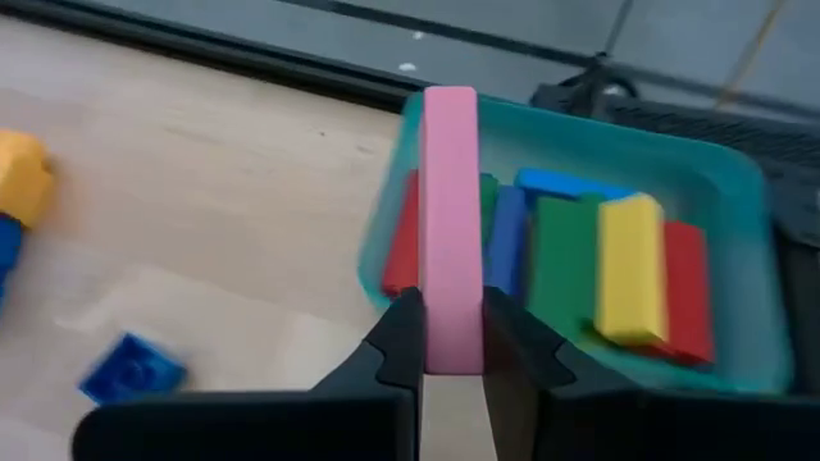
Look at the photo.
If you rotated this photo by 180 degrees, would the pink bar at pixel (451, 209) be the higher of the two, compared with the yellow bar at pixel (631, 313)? No
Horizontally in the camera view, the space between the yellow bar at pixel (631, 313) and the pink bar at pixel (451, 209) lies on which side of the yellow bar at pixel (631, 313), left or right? Left
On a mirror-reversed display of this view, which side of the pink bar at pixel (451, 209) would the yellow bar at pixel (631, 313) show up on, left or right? Left
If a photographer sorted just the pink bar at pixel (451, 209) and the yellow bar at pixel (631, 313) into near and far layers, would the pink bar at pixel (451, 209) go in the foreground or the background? The foreground
